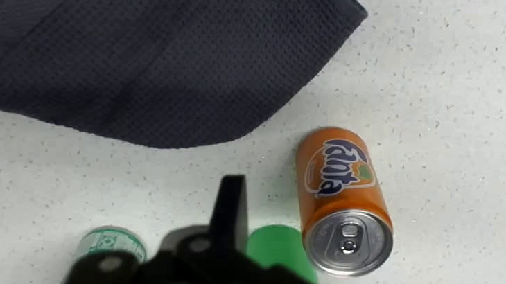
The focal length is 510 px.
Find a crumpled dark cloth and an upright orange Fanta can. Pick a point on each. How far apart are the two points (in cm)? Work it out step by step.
Crumpled dark cloth: pixel (151, 30), depth ≈ 29.9 cm
Upright orange Fanta can: pixel (335, 176), depth ≈ 32.8 cm
Difference in the image plane ≈ 14.2 cm
Depth difference = 32.8 - 29.9 = 2.9 cm
Distance = √(difference in the image plane² + depth difference²) = √(14.2² + 2.9²) = 14.5 cm
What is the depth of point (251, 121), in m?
0.347
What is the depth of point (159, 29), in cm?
30.0
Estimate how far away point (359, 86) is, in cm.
36.7
